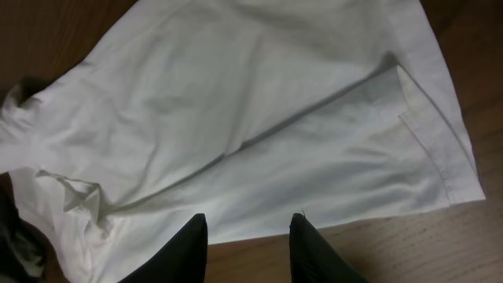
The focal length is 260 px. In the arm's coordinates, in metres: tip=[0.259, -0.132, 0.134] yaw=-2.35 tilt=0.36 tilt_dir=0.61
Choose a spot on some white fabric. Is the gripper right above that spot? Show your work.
White fabric: at (203, 71)
Spot straight below the gripper: (308, 124)
Offset right in the picture ≈ -0.103 m
Offset up in the picture ≈ 0.042 m
Picture right, in the arm's axes = (cos(yaw), sin(yaw)) = (cos(-2.35), sin(-2.35)) = (-0.703, -0.711)
Picture up, in the arm's axes = (-sin(yaw), cos(yaw)) = (0.711, -0.703)
Move = offset right · picture right + offset up · picture up = -0.103 · (-0.703, -0.711) + 0.042 · (0.711, -0.703) = (0.102, 0.044) m
Goal = tip + move = (0.259, -0.132) + (0.102, 0.044) = (0.361, -0.088) m
Length of the move = √(0.102² + 0.044²) = 0.111 m
Lined up (within 0.02 m)? 0.111 ≥ 0.02, so no
